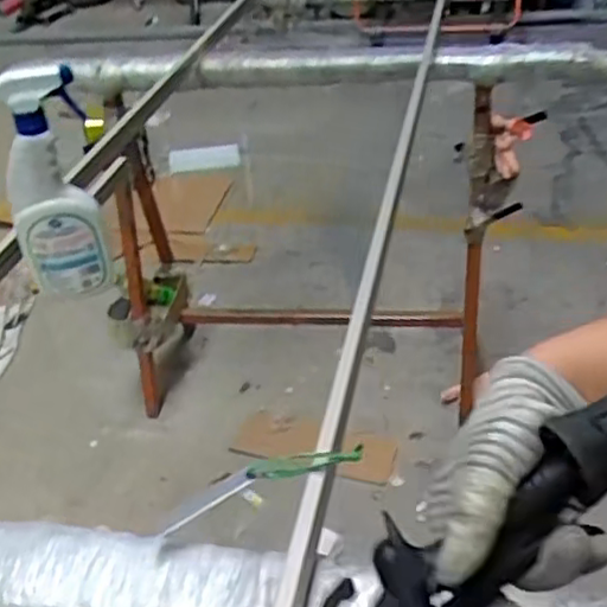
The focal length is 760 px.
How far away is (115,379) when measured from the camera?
1.866 m

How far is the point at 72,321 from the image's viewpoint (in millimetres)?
1779

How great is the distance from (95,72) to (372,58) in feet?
1.898

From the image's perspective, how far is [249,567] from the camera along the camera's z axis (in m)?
0.595

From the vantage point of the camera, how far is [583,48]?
4.684 feet

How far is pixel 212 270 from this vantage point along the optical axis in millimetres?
2410

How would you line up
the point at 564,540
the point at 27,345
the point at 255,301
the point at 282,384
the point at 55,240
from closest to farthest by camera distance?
the point at 564,540, the point at 55,240, the point at 27,345, the point at 282,384, the point at 255,301

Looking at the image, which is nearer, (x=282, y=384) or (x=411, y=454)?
(x=411, y=454)

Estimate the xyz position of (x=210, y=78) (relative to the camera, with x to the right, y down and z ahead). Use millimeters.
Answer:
(-191, -461, 1555)

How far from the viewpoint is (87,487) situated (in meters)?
1.885

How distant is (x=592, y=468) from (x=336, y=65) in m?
1.322

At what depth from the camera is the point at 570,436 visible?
356 millimetres

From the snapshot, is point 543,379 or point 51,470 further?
point 51,470

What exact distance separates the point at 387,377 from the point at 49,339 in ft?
2.798

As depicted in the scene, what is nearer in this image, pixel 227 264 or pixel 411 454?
pixel 411 454

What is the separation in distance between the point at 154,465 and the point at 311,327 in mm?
511

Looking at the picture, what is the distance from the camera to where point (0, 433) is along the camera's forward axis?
6.113ft

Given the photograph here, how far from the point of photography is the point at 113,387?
186.9 centimetres

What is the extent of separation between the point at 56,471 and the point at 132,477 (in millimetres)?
183

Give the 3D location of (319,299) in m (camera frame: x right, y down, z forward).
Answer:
(0.050, -0.013, 2.363)

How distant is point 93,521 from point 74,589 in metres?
1.434

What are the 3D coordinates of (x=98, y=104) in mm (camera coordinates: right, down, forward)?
(-443, -430, 1647)

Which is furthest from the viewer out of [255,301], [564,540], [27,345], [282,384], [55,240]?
[255,301]
